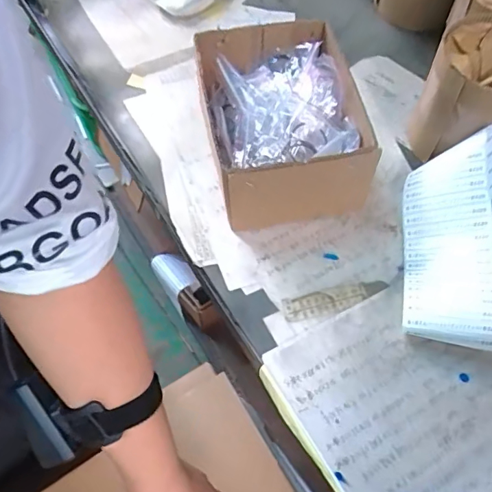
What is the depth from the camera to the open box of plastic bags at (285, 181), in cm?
49.0
